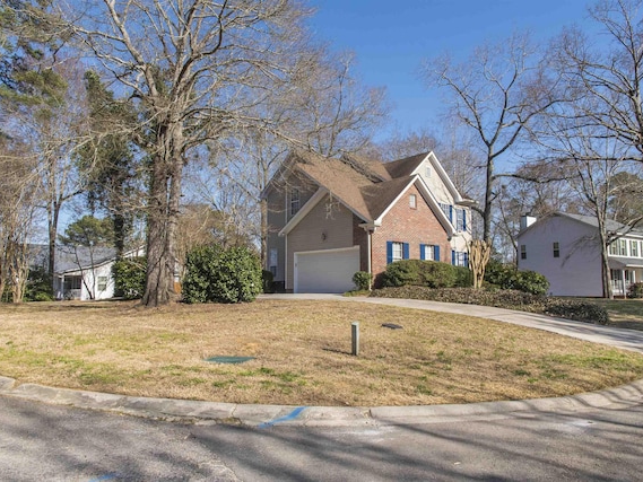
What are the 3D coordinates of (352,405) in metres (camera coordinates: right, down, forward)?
(0.34, 1.81, 5.34)

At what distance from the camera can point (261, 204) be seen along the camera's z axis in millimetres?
27938

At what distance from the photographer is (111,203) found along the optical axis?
1917 cm

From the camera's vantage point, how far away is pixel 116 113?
15.0 m

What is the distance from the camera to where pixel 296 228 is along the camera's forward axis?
25.8 metres

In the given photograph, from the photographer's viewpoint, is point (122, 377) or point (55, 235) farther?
point (55, 235)

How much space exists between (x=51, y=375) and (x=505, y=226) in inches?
1950

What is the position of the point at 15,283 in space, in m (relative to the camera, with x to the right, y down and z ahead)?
(-13.08, 1.83, 20.95)

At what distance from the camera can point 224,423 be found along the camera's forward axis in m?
4.86

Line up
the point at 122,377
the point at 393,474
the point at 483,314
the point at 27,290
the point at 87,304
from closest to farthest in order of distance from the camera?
the point at 393,474 → the point at 122,377 → the point at 483,314 → the point at 87,304 → the point at 27,290

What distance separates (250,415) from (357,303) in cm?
1060

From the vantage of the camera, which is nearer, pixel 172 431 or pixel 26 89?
pixel 172 431

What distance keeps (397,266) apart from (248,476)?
59.4 feet

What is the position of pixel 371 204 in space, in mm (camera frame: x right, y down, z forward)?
(2442, -1772, 23783)

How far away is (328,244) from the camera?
78.9 feet

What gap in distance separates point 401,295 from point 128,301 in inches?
417

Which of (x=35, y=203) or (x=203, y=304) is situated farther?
(x=35, y=203)

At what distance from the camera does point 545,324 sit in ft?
39.5

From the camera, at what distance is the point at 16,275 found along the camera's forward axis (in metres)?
21.0

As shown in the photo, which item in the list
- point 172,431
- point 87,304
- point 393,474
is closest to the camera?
point 393,474

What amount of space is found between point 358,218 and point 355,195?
209 cm

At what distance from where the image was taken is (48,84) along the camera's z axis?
21282 mm

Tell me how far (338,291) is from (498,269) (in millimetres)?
7605
